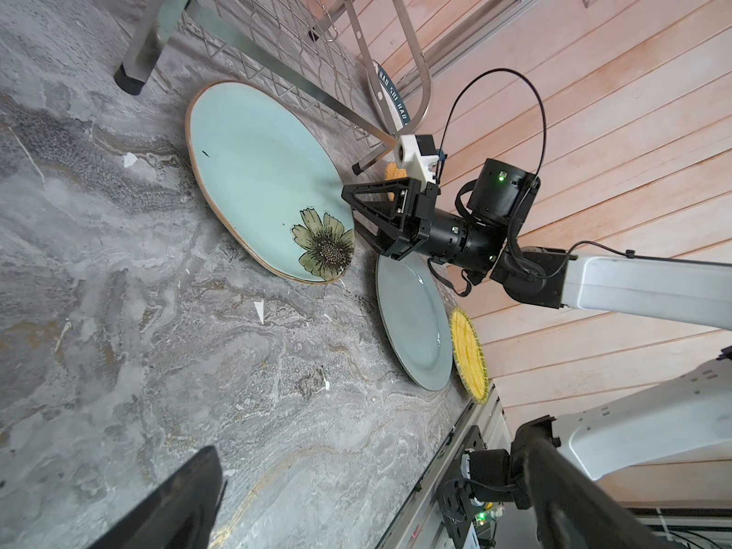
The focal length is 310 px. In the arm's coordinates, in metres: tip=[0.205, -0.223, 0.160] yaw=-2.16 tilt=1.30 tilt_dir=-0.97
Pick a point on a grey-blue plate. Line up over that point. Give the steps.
Grey-blue plate: pixel (411, 302)
Going straight down, the gripper lands at: (158, 487)
Offset right in the picture: about 0.278 m
Offset up in the picture: about 0.251 m
Picture right, in the arm's axes = (cos(yaw), sin(yaw)) = (cos(-2.16), sin(-2.16)) = (-0.556, -0.831)
Picture up, in the arm's axes = (-sin(yaw), cos(yaw)) = (0.831, -0.556)
Move = offset right * picture right + offset up * picture up = 0.278 * (-0.556, -0.831) + 0.251 * (0.831, -0.556) = (0.054, -0.371) m
New position = tip + move = (0.205, -0.223) + (0.054, -0.371) = (0.259, -0.594) m
Distance to move = sqrt(0.054^2 + (-0.371)^2) = 0.375 m
Lined up before moving (within 0.02 m)? 0.375 >= 0.02, so no
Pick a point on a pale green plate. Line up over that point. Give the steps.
Pale green plate: pixel (267, 176)
Going straight down, the gripper lands at: (158, 487)
Offset right in the picture: about 0.002 m
Offset up in the picture: about 0.248 m
Picture right, in the arm's axes = (cos(yaw), sin(yaw)) = (cos(-2.16), sin(-2.16)) = (-0.556, -0.831)
Picture up, in the arm's axes = (-sin(yaw), cos(yaw)) = (0.831, -0.556)
Move = offset right * picture right + offset up * picture up = 0.002 * (-0.556, -0.831) + 0.248 * (0.831, -0.556) = (0.205, -0.140) m
New position = tip + move = (0.205, -0.223) + (0.205, -0.140) = (0.410, -0.363) m
Distance to move = sqrt(0.205^2 + (-0.140)^2) = 0.248 m
Lined up before moving (within 0.02 m)? 0.248 >= 0.02, so no
